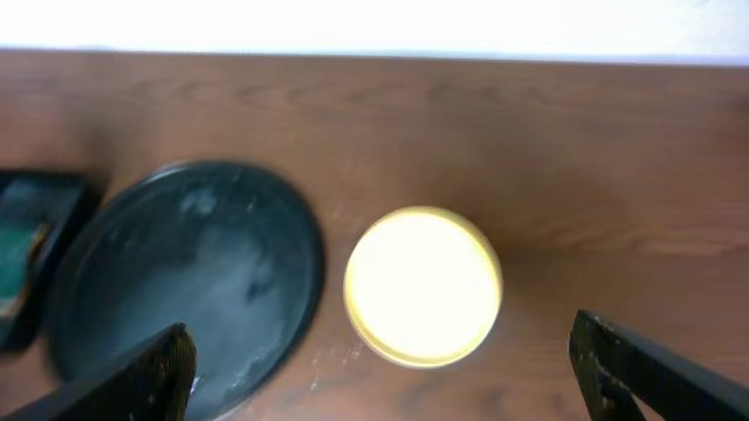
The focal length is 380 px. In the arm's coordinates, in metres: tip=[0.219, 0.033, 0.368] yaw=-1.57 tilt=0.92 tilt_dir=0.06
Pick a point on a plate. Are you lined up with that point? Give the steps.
Plate: pixel (424, 284)
Going straight down, the gripper lands at: (394, 395)
Error right in the image ≈ 0.040 m
Error up in the image ≈ 0.126 m
Image right, in the arm's axes = (cos(yaw), sin(yaw)) = (cos(-1.57), sin(-1.57)) = (0.001, -1.000)
Image up, in the arm's axes = (-sin(yaw), cos(yaw)) = (1.000, 0.001)
Move = error right × image right + error up × image up = 0.040 × (0.001, -1.000) + 0.126 × (1.000, 0.001) = (0.126, -0.040) m
New position = tip + move = (0.219, 0.033) + (0.126, -0.040) = (0.345, -0.007) m
Distance to move = √(0.126² + (-0.040)²) = 0.132 m
Lined up (within 0.02 m)? 0.132 ≥ 0.02, so no
